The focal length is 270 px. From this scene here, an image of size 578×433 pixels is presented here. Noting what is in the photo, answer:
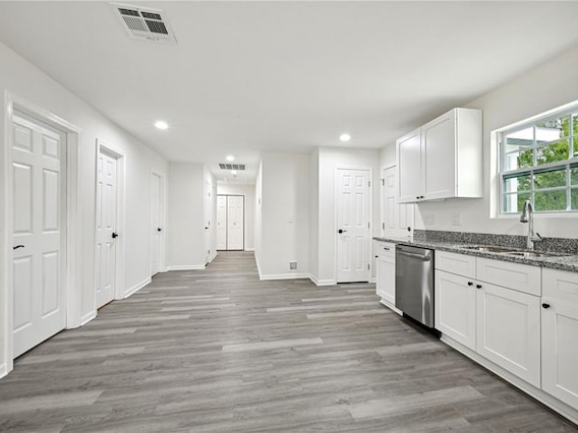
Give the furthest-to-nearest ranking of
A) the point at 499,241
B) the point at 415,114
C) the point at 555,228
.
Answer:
the point at 415,114 > the point at 499,241 > the point at 555,228

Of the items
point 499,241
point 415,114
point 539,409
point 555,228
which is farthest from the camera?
point 415,114

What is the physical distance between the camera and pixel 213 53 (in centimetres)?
213

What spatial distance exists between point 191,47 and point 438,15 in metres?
1.72

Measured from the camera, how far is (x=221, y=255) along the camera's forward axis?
8721 millimetres

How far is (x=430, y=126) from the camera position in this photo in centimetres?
306

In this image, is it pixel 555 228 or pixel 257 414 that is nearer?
pixel 257 414

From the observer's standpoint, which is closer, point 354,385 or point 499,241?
point 354,385

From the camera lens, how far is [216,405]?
68.7 inches

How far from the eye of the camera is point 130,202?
4.23 metres

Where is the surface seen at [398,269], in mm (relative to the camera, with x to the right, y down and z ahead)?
(1312, 638, 3193)

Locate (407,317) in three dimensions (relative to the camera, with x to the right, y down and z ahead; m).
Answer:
(1.42, 1.21, 3.18)

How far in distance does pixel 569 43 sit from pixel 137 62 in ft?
10.9

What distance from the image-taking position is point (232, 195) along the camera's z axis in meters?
10.2

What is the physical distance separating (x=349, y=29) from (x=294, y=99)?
115cm

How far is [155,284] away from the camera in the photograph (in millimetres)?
4910

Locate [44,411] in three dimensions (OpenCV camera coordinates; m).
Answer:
(-1.50, 1.19, 1.71)

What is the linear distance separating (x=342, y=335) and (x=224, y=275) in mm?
3445

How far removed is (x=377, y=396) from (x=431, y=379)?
1.66ft

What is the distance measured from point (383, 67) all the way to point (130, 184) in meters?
3.86

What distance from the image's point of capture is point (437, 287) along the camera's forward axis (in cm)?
261

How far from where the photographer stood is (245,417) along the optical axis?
5.35 ft

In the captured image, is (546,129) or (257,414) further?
(546,129)
